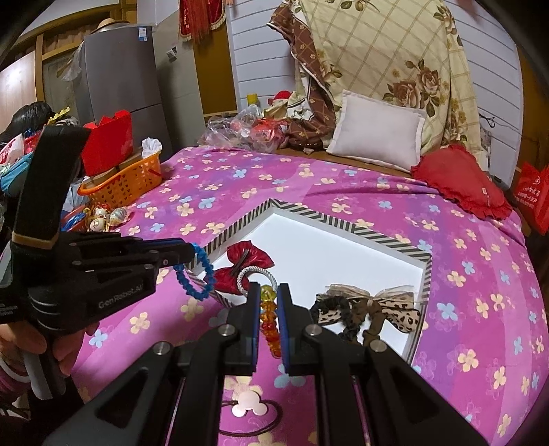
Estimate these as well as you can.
Find the distance between the pink mouse-shaped charm @ [247, 407] and the camera.
Answer: about 16.4 cm
Between the orange basket @ [127, 178] and pixel [211, 170], which is nearer the lens?
Answer: the orange basket @ [127, 178]
Give me the range from the camera to pixel [101, 272].
Answer: about 9.0 cm
